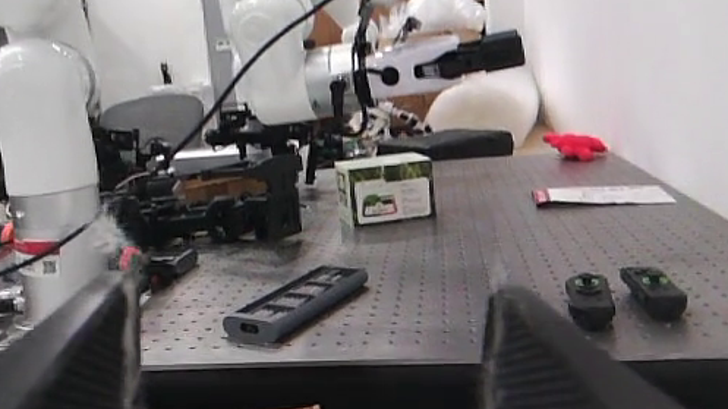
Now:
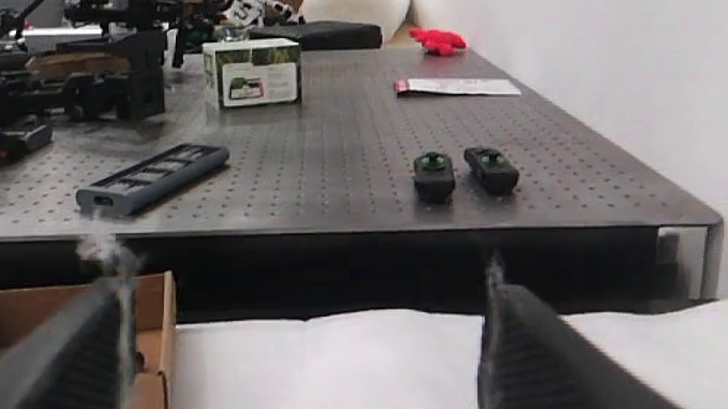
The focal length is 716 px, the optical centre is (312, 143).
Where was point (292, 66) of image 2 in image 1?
[424, 181]
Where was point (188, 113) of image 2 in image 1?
[324, 232]
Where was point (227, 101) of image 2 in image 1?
[362, 219]
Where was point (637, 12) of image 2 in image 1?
out of view
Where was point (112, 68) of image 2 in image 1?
[250, 189]
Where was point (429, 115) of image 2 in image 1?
[575, 227]
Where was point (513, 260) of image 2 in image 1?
[691, 396]
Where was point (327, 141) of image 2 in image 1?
[467, 259]
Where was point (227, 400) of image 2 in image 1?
out of view
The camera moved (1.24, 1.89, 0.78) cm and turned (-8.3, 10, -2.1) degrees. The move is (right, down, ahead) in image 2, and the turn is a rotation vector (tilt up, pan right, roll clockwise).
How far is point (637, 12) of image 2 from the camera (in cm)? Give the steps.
Same point in image 1: out of view, so can't triangulate
Depth ≈ 82.0 cm
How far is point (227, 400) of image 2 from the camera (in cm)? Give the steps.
Same point in image 1: out of view, so can't triangulate
Depth ≈ 49.4 cm
